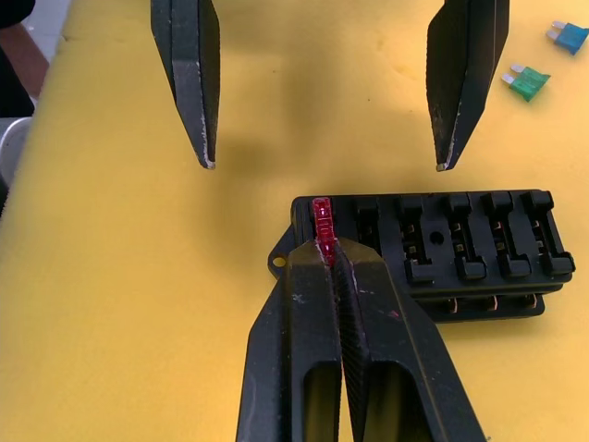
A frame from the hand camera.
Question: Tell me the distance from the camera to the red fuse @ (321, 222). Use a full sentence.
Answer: Along the camera's viewing axis, the red fuse @ (321, 222) is 0.109 m out.

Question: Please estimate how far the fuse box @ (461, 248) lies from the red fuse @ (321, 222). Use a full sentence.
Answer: The segment joining the fuse box @ (461, 248) and the red fuse @ (321, 222) has a length of 0.054 m.

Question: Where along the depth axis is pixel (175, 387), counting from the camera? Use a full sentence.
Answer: From the viewpoint of this photo, pixel (175, 387) is 0.124 m away.

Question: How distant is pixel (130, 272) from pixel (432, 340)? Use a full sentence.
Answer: The actual distance between pixel (432, 340) and pixel (130, 272) is close to 0.113 m.

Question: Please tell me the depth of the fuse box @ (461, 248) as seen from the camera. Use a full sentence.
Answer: The fuse box @ (461, 248) has a depth from the camera of 0.126 m.

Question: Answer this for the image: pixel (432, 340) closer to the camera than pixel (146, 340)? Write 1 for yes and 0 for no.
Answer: 1

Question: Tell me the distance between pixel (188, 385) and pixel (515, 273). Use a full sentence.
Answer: Taking depth into account, pixel (188, 385) and pixel (515, 273) are 0.115 m apart.

